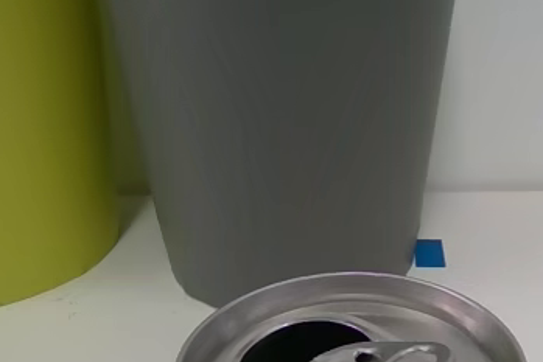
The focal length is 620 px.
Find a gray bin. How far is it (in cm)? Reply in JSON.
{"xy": [280, 34], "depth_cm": 25.9}
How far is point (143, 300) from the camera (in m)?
0.352
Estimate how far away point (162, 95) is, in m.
0.286
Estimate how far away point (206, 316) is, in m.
0.337
